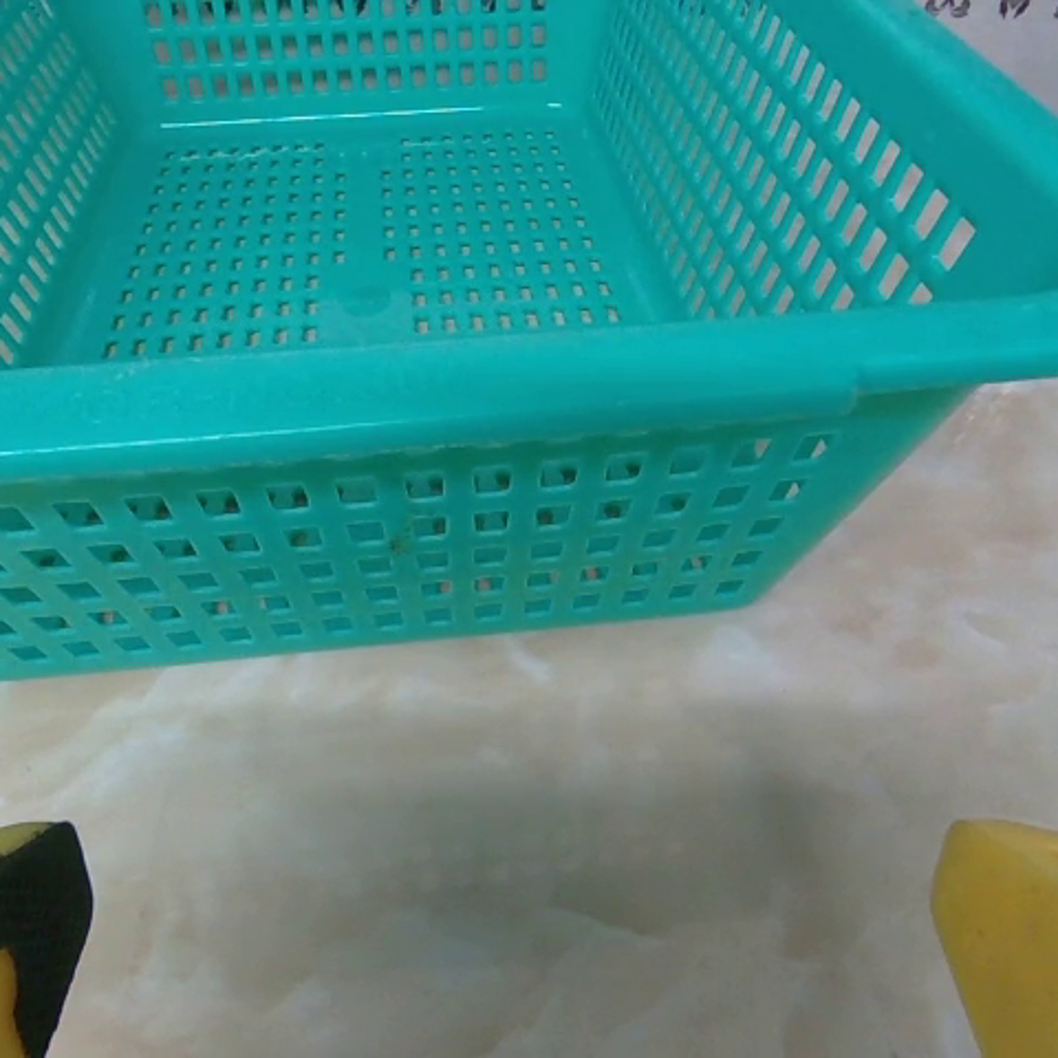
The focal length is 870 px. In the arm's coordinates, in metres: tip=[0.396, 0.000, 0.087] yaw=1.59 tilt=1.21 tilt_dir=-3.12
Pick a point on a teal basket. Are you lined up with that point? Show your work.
Teal basket: pixel (239, 325)
Going straight down, the gripper lands at: (516, 1047)
Gap right in the picture ≈ -0.087 m
Gap up in the picture ≈ 0.206 m
Picture right, in the arm's axes = (cos(yaw), sin(yaw)) = (cos(1.59), sin(1.59)) = (-0.019, 1.000)
Picture up, in the arm's axes = (-sin(yaw), cos(yaw)) = (-1.000, -0.019)
Move = gap right · picture right + gap up · picture up = -0.087 · (-0.019, 1.000) + 0.206 · (-1.000, -0.019) = (-0.204, -0.091) m
Goal = tip + move = (0.396, 0.000) + (-0.204, -0.091) = (0.192, -0.091) m
Distance to move = √((-0.204)² + (-0.091)²) = 0.223 m
Lined up (within 0.02 m)? 0.223 ≥ 0.02, so no
